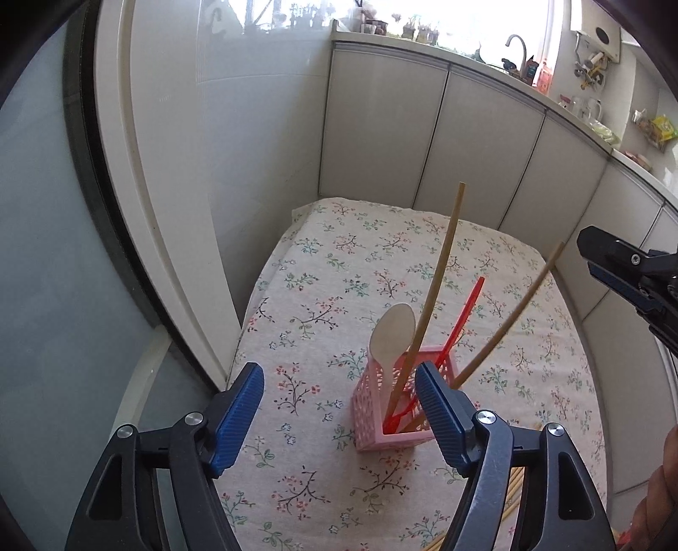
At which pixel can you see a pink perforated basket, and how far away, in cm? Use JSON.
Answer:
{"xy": [376, 418], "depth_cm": 16.7}

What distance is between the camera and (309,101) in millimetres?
606

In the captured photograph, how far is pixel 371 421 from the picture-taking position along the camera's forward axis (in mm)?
172

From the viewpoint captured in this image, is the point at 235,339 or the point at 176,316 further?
the point at 235,339

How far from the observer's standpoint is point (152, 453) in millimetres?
55

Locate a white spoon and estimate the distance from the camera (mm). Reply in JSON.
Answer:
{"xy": [391, 335], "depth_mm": 186}

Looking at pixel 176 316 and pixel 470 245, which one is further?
pixel 470 245

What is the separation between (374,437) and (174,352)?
0.160 metres

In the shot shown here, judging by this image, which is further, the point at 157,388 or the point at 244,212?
the point at 244,212

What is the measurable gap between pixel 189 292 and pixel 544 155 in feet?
3.839

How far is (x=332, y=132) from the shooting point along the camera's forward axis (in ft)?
2.754

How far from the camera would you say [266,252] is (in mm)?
661

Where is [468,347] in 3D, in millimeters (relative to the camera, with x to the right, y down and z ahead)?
(183, 71, 340)

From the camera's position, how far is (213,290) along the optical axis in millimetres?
210

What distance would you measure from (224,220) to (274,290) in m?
0.184

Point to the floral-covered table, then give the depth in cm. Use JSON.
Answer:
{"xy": [339, 263], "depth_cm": 41.9}

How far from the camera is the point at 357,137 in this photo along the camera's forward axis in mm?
836

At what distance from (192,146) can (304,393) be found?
0.828 ft

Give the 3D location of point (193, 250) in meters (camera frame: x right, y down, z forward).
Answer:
(-0.106, -0.034, 0.166)

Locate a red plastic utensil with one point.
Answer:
(465, 314)

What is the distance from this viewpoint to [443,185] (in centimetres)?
90.2
